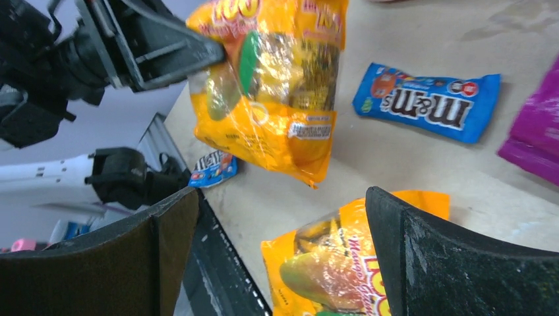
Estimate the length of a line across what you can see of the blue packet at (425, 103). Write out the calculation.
Actual size ≈ 13.7 cm
Edge pixels: (354, 97), (493, 109)
Apparent size = √((493 - 354)² + (109 - 97)²) = 140 px
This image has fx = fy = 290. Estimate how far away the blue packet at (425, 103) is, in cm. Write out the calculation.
Distance = focal length × actual size / apparent size = 290 × 13.7 / 140 = 28.4 cm
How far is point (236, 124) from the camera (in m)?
0.25
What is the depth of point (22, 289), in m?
0.05
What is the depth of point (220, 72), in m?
0.25
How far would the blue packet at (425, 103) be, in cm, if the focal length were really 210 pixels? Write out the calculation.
Distance = focal length × actual size / apparent size = 210 × 13.7 / 140 = 20.6 cm
